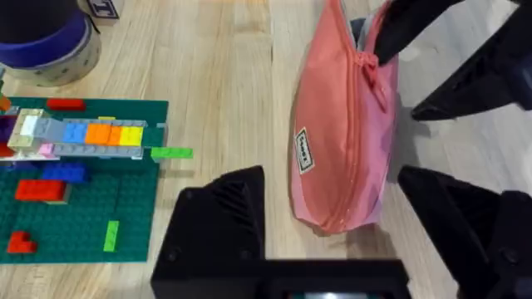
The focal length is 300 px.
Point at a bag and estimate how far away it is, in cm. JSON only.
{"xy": [344, 117], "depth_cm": 22.6}
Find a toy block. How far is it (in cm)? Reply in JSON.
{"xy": [98, 131], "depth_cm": 23.2}
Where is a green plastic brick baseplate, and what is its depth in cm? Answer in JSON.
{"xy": [65, 227], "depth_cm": 25.4}
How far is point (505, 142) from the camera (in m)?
0.331
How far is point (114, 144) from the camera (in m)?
0.233
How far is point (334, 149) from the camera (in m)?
0.227
